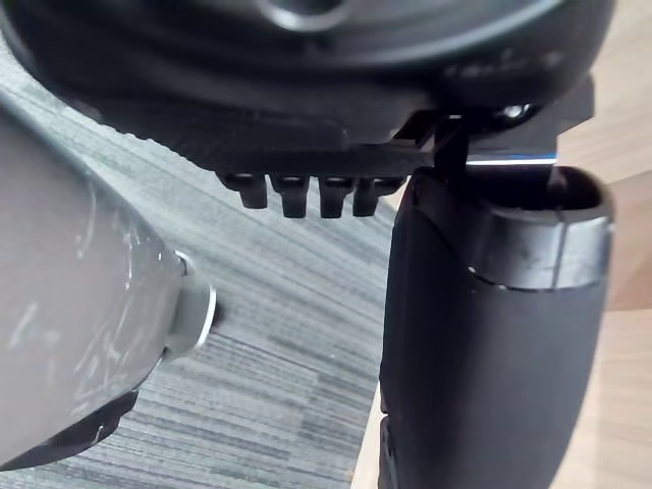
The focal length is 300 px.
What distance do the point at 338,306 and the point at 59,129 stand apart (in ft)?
1.538

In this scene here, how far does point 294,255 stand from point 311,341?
0.487ft

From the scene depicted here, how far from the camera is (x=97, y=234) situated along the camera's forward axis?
0.100 meters

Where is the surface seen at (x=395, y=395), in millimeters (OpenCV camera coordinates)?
(11, 27, 61)

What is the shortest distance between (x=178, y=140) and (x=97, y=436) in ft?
0.470

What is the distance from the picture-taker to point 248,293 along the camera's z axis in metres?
0.474

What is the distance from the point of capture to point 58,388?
9.5 centimetres

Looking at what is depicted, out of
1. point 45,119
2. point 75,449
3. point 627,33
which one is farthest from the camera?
point 45,119

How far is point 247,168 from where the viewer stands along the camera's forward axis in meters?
0.095

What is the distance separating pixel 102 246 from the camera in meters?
0.103

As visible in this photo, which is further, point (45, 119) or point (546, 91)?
point (45, 119)

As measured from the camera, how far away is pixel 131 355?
14.0cm

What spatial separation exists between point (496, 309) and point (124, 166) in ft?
1.702

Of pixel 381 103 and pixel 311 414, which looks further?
pixel 311 414

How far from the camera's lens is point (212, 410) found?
1.388ft

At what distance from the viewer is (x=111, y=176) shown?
41.5cm

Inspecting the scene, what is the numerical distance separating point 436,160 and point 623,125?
0.389 metres

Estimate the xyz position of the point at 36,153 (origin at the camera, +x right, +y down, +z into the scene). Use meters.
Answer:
(-0.075, -0.027, 0.074)

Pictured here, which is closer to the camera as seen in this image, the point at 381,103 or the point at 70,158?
the point at 381,103

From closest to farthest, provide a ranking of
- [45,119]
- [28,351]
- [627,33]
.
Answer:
[28,351] → [627,33] → [45,119]

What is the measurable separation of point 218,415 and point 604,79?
1.938 feet

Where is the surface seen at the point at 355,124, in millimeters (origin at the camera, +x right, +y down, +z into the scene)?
(3, -24, 54)

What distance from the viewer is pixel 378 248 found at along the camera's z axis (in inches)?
24.05
